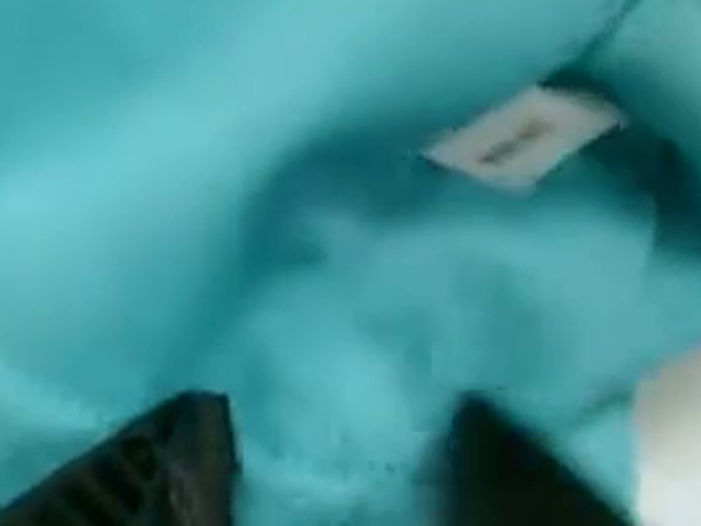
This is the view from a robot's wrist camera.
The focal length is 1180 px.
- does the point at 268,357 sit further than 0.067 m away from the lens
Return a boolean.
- true
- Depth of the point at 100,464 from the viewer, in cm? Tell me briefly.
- The depth of the point at 100,464 is 11.7 cm.
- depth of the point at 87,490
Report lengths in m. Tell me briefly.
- The camera is separated from the point at 87,490 by 0.112 m.
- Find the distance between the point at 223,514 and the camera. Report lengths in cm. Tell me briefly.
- The estimated depth of the point at 223,514 from the camera is 13.0 cm.
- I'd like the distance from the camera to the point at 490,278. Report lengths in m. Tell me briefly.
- Along the camera's viewing axis, the point at 490,278 is 0.132 m out.
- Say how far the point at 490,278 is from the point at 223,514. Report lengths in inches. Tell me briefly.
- The distance of the point at 490,278 from the point at 223,514 is about 1.6 in.
